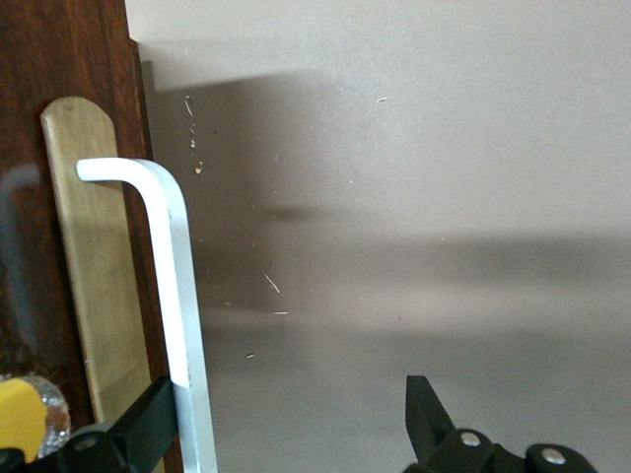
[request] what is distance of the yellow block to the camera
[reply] That's 5.0 in.
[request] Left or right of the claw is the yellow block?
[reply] I'm going with left.
